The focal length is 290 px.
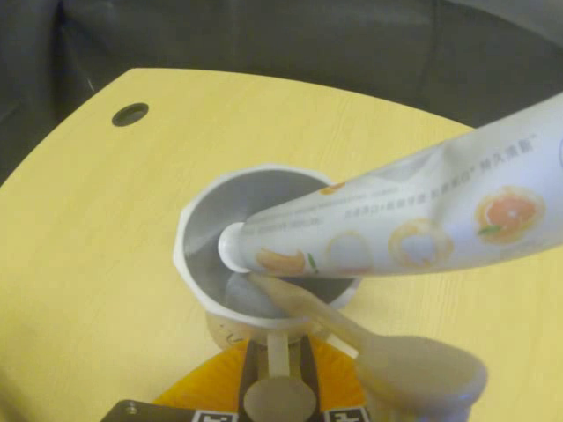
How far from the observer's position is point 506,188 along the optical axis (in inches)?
1.68

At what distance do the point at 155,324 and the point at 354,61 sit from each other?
45.7 centimetres

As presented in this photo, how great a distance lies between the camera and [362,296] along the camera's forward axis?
0.208 m

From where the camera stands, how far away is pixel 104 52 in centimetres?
46.4

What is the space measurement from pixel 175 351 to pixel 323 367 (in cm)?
13.5

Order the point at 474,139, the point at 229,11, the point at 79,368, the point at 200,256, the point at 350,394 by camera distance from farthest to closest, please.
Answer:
1. the point at 229,11
2. the point at 79,368
3. the point at 200,256
4. the point at 350,394
5. the point at 474,139

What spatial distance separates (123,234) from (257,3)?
1.410 ft

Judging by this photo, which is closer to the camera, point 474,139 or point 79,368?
point 474,139

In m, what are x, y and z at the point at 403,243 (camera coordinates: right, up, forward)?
(0.030, -0.009, 0.064)

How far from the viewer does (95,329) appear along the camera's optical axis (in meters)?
0.182

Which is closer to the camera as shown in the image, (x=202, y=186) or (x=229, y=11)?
(x=202, y=186)

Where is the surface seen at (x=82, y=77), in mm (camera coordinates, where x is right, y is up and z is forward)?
(-507, 389, 510)

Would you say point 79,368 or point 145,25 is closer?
point 79,368

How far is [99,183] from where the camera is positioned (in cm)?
27.4

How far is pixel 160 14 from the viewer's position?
0.373 metres

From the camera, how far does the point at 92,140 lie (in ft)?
1.059

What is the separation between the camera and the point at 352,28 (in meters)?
0.325

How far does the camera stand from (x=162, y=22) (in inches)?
15.31

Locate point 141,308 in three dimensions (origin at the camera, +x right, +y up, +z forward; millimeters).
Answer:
(-113, -90, 197)

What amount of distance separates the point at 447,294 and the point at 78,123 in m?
0.547

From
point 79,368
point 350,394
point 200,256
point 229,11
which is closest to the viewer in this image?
point 350,394

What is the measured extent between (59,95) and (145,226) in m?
0.622

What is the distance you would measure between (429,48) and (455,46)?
0.041 meters
